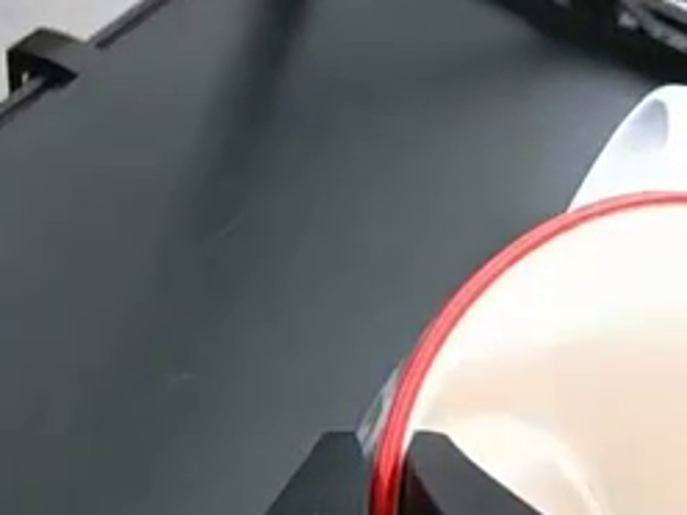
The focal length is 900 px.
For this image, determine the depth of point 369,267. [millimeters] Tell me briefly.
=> Somewhere near 439 mm.
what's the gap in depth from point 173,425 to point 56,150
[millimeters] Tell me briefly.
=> Approximately 80 mm.
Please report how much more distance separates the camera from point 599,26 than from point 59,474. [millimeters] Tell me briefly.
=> 286 mm more distance.
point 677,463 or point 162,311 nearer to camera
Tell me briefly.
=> Should be point 677,463.
